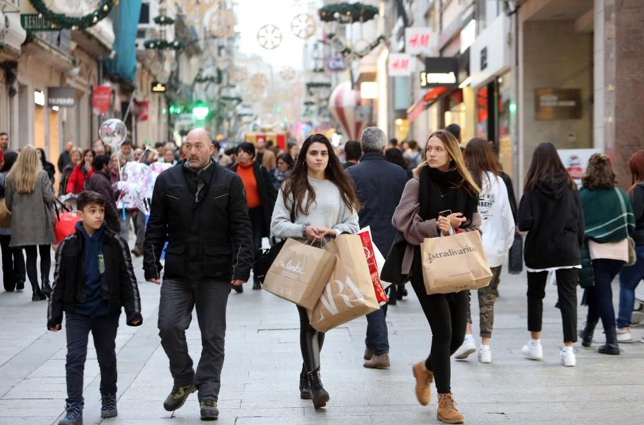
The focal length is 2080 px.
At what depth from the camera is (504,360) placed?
1648 centimetres

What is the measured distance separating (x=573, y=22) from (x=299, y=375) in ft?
80.1

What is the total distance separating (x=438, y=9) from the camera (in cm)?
6562

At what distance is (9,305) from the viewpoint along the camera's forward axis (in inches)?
909

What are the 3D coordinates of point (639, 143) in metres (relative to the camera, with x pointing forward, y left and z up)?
(28.33, -4.32, 0.93)

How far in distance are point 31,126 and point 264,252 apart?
41856 millimetres

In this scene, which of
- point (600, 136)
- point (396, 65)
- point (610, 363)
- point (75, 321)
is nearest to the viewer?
point (75, 321)

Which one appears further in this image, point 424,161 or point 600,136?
point 600,136

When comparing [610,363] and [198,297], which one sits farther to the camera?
[610,363]

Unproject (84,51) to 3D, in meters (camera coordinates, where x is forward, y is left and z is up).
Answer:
(70.37, 8.02, 5.45)

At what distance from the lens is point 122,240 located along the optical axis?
41.8 feet

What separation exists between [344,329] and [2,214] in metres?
5.81

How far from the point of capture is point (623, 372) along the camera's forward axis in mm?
15414

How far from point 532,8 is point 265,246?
6.74 m

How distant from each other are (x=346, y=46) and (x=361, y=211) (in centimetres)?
5193

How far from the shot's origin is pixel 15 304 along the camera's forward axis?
23187 millimetres

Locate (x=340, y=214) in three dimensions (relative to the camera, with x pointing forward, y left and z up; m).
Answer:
(13.80, -0.12, -0.01)

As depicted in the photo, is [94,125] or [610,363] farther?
[94,125]

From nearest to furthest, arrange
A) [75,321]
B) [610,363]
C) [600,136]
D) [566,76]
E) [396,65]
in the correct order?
[75,321], [610,363], [600,136], [566,76], [396,65]

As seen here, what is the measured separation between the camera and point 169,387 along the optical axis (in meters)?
14.7

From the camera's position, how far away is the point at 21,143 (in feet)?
177

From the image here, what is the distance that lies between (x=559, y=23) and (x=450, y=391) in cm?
2721

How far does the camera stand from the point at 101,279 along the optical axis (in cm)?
1247
